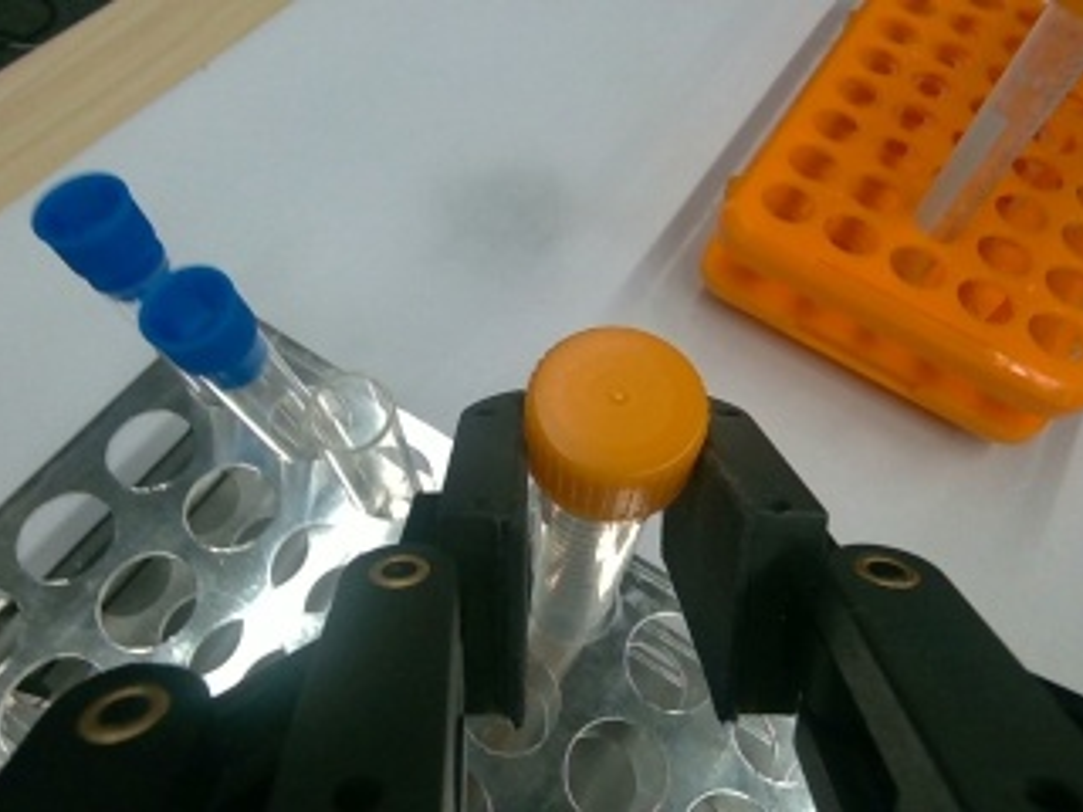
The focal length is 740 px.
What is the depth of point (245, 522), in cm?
15.3
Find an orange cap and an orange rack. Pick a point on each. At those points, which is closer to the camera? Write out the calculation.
Orange cap: at (617, 404), depth ≈ 8.6 cm
Orange rack: at (973, 319), depth ≈ 22.0 cm
Comparison: 8.6 < 22.0
Closer to the camera: orange cap
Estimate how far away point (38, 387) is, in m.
0.25
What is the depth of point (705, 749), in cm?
13.7
